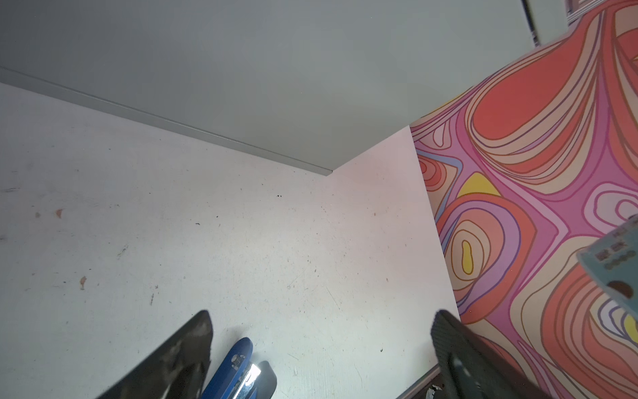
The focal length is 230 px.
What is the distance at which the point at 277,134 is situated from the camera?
12.63 inches

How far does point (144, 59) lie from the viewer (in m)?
0.204

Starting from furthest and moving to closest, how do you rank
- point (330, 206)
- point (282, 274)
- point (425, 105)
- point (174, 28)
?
point (330, 206)
point (282, 274)
point (425, 105)
point (174, 28)

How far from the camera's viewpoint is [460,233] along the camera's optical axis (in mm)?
720

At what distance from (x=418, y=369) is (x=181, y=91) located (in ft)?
1.983

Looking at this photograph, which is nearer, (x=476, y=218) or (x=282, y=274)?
(x=282, y=274)

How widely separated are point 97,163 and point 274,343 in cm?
28.1

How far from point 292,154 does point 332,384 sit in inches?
13.11

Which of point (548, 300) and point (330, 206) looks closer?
point (330, 206)

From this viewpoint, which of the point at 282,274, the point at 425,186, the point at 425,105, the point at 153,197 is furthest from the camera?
the point at 425,186

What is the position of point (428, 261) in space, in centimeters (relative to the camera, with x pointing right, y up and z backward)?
(30.6, -16.0, -62.7)

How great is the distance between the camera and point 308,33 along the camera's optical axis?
19.1cm

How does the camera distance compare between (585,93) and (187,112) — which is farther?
(585,93)

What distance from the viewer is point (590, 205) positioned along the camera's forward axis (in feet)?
1.681

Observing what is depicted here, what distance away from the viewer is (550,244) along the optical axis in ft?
1.827

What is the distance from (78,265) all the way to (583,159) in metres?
0.921

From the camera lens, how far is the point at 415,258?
58.6 cm

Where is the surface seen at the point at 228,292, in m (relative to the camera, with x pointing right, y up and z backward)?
(-0.111, -0.108, -0.285)

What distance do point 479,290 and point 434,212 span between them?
25.1 cm

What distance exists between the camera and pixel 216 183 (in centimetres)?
31.3

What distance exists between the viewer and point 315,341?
342 millimetres

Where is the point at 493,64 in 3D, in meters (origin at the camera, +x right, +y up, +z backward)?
(0.186, 0.135, -0.235)

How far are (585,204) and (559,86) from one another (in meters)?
0.288
